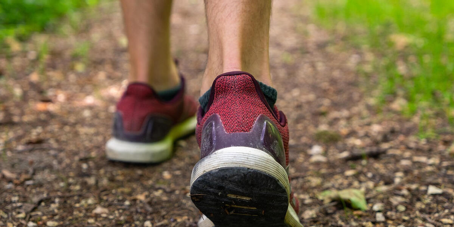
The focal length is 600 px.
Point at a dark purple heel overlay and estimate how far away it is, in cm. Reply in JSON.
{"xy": [249, 139], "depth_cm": 54.1}
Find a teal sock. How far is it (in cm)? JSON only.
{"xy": [263, 86], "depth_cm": 60.0}
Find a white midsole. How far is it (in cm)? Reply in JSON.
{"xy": [242, 161], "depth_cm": 52.0}
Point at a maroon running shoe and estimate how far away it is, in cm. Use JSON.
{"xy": [149, 124], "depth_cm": 81.6}
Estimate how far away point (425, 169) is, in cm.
76.5
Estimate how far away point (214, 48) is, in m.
0.608
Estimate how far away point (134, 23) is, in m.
0.809
